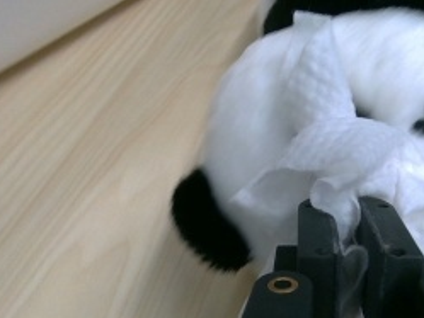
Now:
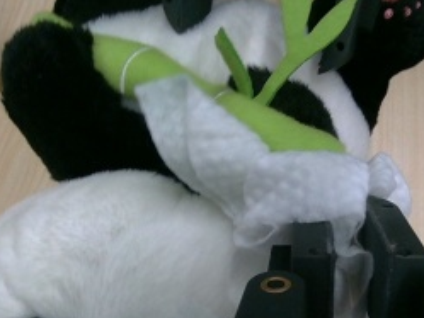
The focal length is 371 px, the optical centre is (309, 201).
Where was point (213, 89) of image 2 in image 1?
out of view
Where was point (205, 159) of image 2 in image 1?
moved
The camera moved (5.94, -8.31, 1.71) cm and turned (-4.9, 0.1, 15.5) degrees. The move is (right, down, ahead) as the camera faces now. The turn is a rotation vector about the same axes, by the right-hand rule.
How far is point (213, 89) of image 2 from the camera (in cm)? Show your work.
Match in image 1: out of view, so can't triangulate
Depth ≈ 10.7 cm
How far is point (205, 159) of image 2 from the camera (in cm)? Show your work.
Match in image 1: it moved, so can't triangulate
Depth ≈ 9.0 cm
